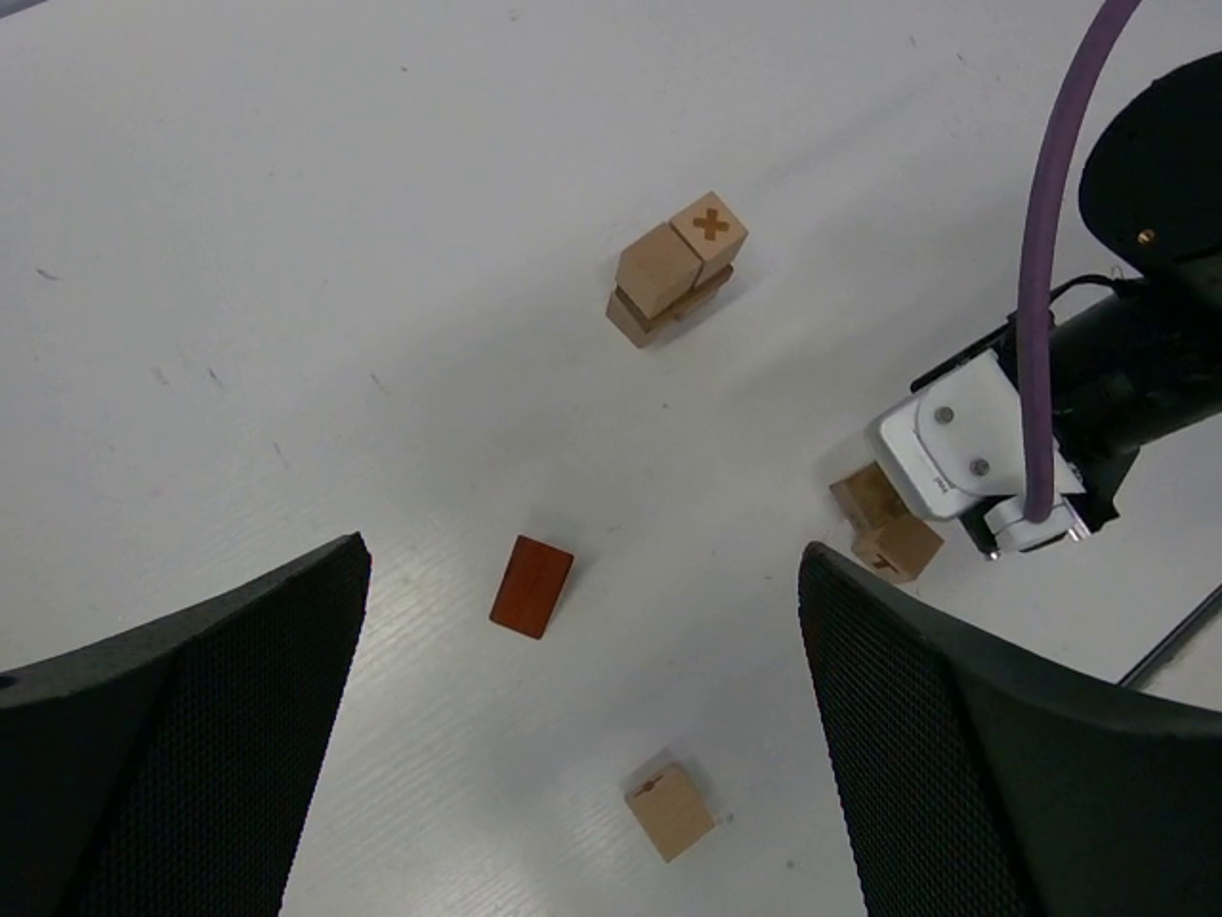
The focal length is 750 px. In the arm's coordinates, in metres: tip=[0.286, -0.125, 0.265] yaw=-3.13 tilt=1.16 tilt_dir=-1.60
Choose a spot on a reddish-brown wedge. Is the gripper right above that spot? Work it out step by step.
Reddish-brown wedge: at (531, 583)
Where the gripper would land: (548, 626)
Gap right in the image: about -0.010 m
Gap up in the image: about 0.020 m
Image right, in the arm's axes = (cos(yaw), sin(yaw)) = (cos(-3.13), sin(-3.13)) = (-1.000, -0.012)
Image up, in the arm's axes = (-sin(yaw), cos(yaw)) = (0.012, -1.000)
Move = gap right * image right + gap up * image up = -0.010 * (-1.000, -0.012) + 0.020 * (0.012, -1.000) = (0.010, -0.020) m
Target = tip + move = (0.286, -0.125) + (0.010, -0.020) = (0.296, -0.145) m
Length of the move = sqrt(0.010^2 + (-0.020)^2) = 0.022 m
Lined up (within 0.02 m)? 0.022 >= 0.02, so no
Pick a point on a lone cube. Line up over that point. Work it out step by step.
Lone cube: at (673, 809)
Where the gripper would land: (548, 626)
Gap right in the image: about 0.062 m
Gap up in the image: about -0.086 m
Image right, in the arm's axes = (cos(yaw), sin(yaw)) = (cos(-3.13), sin(-3.13)) = (-1.000, -0.012)
Image up, in the arm's axes = (-sin(yaw), cos(yaw)) = (0.012, -1.000)
Move = gap right * image right + gap up * image up = 0.062 * (-1.000, -0.012) + (-0.086) * (0.012, -1.000) = (-0.063, 0.085) m
Target = tip + move = (0.286, -0.125) + (-0.063, 0.085) = (0.223, -0.040) m
Length of the move = sqrt((-0.063)^2 + 0.085^2) = 0.106 m
Lined up already (within 0.02 m)? 0.106 >= 0.02, so no
